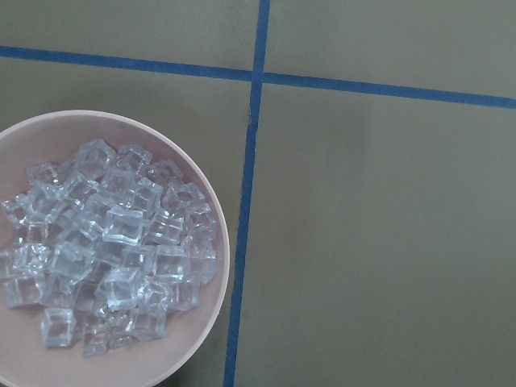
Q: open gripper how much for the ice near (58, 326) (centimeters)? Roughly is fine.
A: 3 cm
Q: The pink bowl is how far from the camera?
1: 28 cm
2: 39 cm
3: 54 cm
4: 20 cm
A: 1
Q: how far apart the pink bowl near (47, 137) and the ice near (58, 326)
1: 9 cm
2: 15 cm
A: 2
